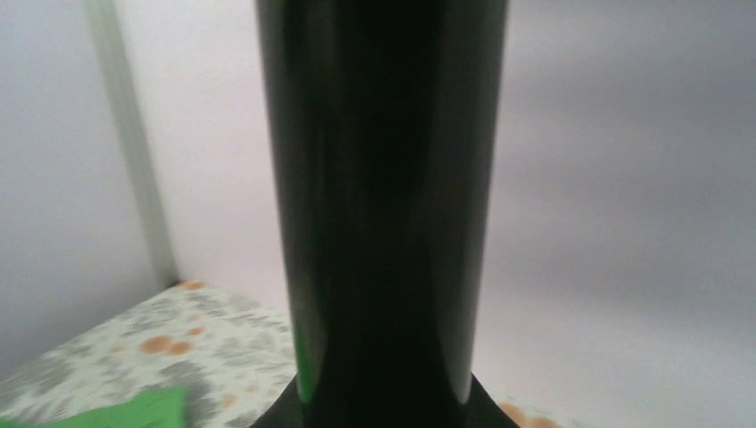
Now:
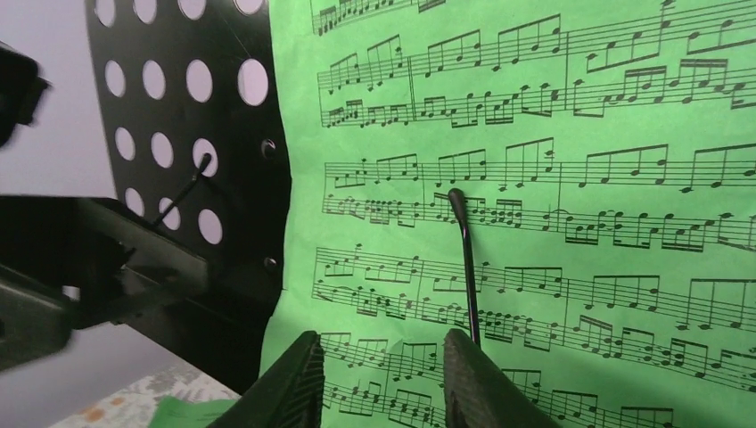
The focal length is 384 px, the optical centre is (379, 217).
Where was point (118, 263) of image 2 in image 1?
out of view
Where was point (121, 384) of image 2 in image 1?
out of view
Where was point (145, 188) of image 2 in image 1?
out of view
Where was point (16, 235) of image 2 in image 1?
out of view
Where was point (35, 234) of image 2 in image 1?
out of view
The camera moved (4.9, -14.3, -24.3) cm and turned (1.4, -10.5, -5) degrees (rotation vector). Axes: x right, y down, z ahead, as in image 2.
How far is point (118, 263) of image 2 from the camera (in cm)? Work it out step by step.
Same point in image 1: out of view, so can't triangulate
Estimated depth ≈ 20.0 cm
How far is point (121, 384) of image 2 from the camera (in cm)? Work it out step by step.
Same point in image 1: out of view, so can't triangulate
Estimated depth ≈ 79.0 cm
